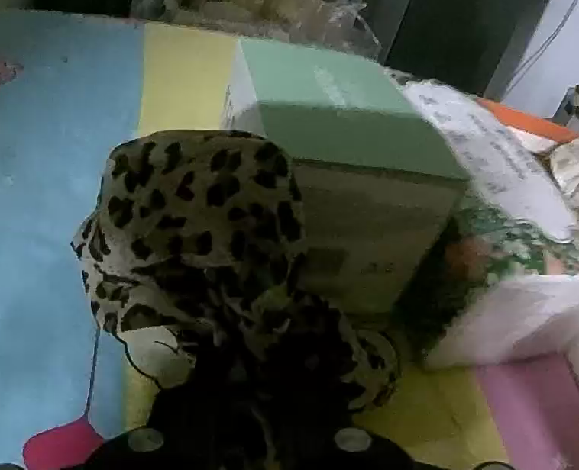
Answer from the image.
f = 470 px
- Say whether the green box seen at 333,123 sits closer to the lens than the leopard-print cloth seen at 203,222 does.
= No.
- Say whether point 134,294 sits closer to the lens than point 372,400 does.
= Yes.
- Say whether point 455,204 sits closer to the lens than point 486,92 does.
= Yes.
- Say whether point 318,156 sits closer to the lens than point 447,360 does.
= Yes.
- Along the viewing direction, how far away is point 367,257? Use mm.
= 148
- how far is it the green box seen at 333,123 to point 367,257
Use mm.
= 43
- Say how far the leopard-print cloth seen at 203,222 is from point 372,400. Use mm.
= 72
